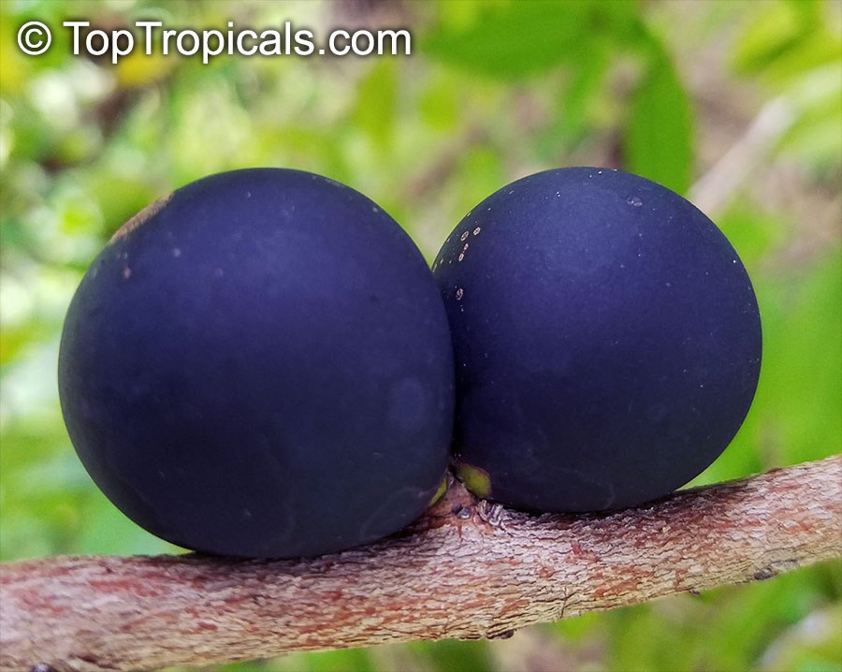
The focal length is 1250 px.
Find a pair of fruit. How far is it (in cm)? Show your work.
Position in the image: (384, 371)
Edge pixels: (59, 382), (755, 331)
Span in pixels = √((755 − 59)² + (382 − 331)²) = 698 px
Actual span ≈ 5.0 cm
Distance from the camera = focal length × actual span / span in pixels = 1250 × 5.0 / 698 = 9.0 cm
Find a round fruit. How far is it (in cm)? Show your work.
Position in the image: (261, 369)
Edge pixels: (87, 276), (443, 467)
Span in pixels = √((443 − 87)² + (467 − 276)²) = 404 px
Actual span ≈ 2.8 cm
Distance from the camera = focal length × actual span / span in pixels = 1250 × 2.8 / 404 = 8.7 cm
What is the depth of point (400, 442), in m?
0.088
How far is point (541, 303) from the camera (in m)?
0.092
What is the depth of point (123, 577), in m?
0.094
